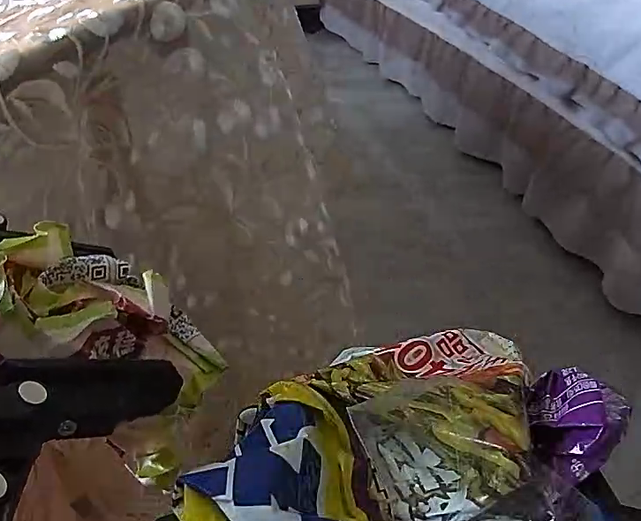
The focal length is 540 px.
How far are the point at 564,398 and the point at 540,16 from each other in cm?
84.8

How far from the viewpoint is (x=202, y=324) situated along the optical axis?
1.510 ft

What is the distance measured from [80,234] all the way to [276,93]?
167 mm

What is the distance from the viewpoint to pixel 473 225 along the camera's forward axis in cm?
96.3

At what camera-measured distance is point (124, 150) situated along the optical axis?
299 mm

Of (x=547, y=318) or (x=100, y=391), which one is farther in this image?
(x=547, y=318)

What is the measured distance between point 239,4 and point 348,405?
0.314m

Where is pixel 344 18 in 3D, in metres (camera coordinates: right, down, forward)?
(0.054, -0.788, 1.644)

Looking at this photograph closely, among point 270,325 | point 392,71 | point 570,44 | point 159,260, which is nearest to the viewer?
point 159,260

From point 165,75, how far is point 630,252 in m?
0.678

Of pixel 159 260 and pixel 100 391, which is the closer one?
pixel 100 391

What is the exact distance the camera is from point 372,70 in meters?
1.540

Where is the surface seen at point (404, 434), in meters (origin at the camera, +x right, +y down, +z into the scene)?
(0.014, 0.029, 0.087)

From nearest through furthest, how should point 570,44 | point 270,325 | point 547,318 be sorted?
point 270,325 → point 570,44 → point 547,318

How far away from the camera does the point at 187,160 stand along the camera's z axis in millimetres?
339

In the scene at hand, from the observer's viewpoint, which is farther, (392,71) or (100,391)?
(392,71)

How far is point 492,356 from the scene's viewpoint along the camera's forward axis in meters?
0.098

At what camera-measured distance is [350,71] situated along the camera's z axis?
5.072 feet

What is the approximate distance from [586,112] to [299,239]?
20.99 inches

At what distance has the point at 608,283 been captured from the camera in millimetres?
760

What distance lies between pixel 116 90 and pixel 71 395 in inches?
8.13

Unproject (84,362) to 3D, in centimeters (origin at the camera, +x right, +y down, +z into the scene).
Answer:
(-5.8, 2.3, 12.2)

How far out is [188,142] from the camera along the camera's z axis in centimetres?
33.2
